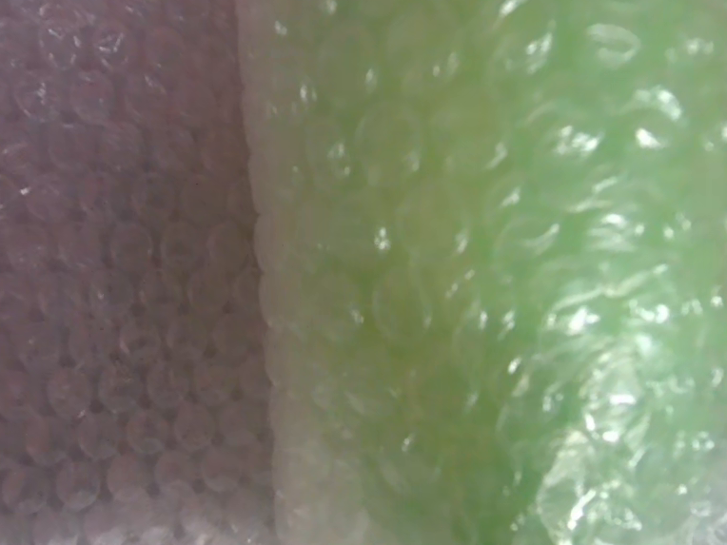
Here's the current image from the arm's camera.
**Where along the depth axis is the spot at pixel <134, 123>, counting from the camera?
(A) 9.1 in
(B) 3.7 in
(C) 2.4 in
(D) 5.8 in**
D

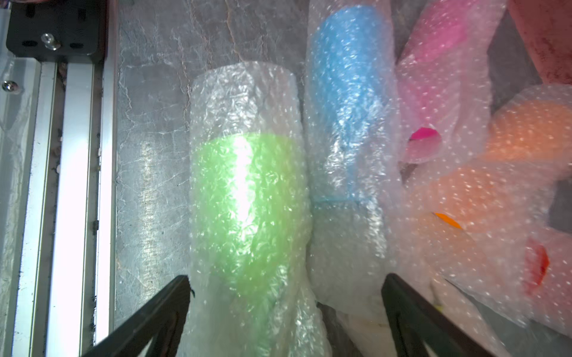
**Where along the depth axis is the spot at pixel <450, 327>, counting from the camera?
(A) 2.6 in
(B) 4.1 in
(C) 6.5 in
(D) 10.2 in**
A

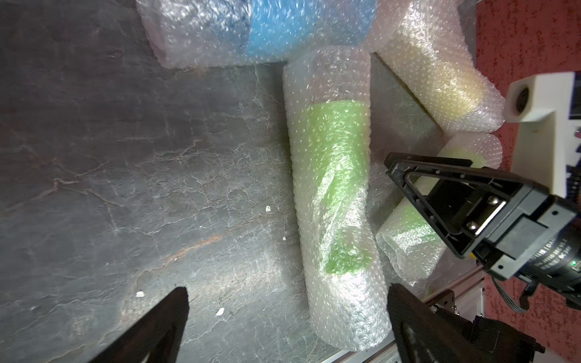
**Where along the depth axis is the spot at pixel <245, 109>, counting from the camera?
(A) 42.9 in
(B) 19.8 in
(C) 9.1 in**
C

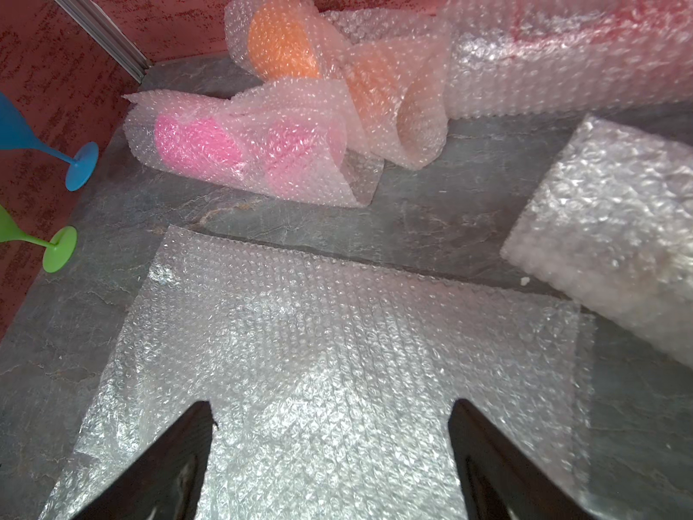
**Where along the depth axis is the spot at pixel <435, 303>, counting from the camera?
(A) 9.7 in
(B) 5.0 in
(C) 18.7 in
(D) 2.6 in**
A

